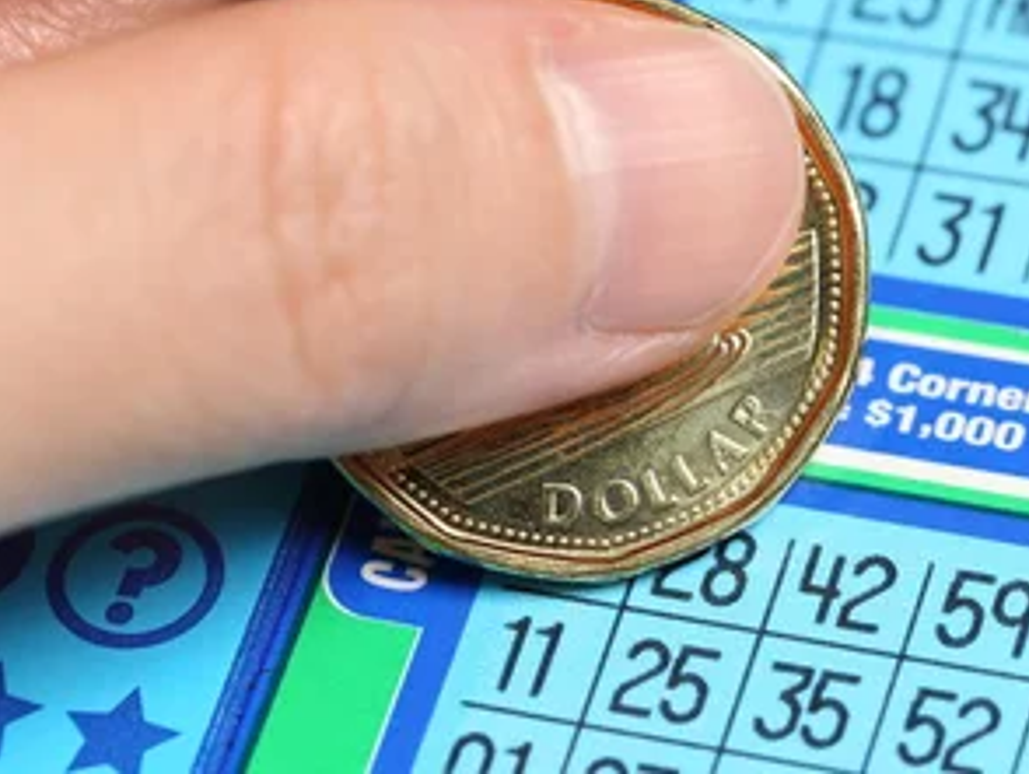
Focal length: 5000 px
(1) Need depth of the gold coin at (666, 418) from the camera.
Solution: Somewhere near 227 millimetres.
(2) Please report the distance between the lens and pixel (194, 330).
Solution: Its depth is about 202 millimetres.
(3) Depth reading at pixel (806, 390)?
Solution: 229 millimetres.
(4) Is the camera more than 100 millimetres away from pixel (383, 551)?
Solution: yes
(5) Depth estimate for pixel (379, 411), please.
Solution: It's 210 millimetres away.
